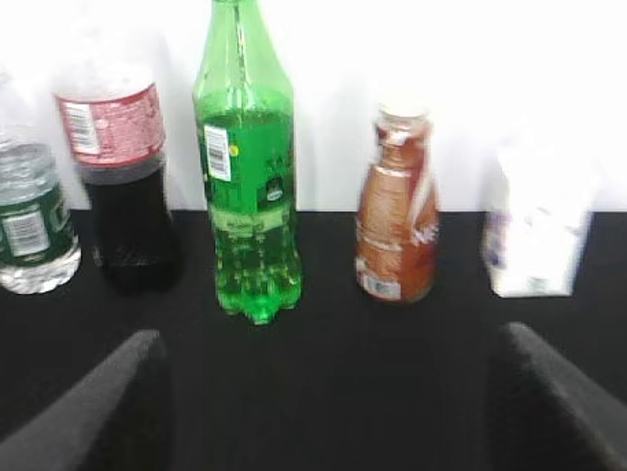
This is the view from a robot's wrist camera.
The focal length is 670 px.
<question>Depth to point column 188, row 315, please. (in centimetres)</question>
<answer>Its depth is about 40.1 cm.</answer>
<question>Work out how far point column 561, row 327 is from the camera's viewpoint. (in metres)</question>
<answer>Its depth is about 0.375 m.</answer>
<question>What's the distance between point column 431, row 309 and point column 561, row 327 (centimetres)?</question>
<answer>Close to 7.3 cm.</answer>
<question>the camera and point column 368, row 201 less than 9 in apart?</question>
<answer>No.</answer>
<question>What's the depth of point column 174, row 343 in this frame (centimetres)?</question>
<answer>The camera is 38.3 cm from point column 174, row 343.</answer>
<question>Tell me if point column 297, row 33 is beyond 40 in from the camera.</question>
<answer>No.</answer>
